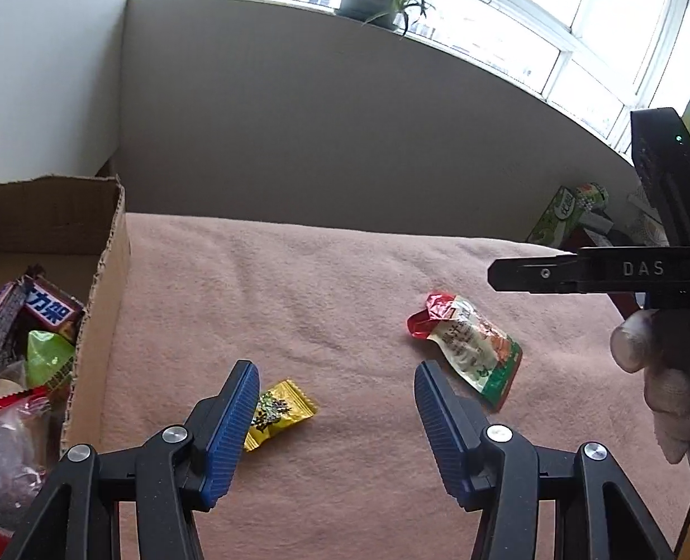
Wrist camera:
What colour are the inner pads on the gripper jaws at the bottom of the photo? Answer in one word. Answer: Blue
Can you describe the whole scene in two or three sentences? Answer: A soft cloth-covered surface holds a couple of wrapped snacks, with an open cardboard box of more packets at the left. Black gripper jaws reach in from the bottom, and another black device with a hand near it is at the right. A plain wall and bright windows are in the background.
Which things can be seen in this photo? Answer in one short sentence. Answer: There are wrapped snacks, a cardboard box, gripper jaws, a hand, a cloth, a plant and windows.
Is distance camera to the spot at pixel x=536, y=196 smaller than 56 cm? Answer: No
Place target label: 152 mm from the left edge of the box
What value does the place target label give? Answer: 152 mm
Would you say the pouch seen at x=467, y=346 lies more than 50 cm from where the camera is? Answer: No
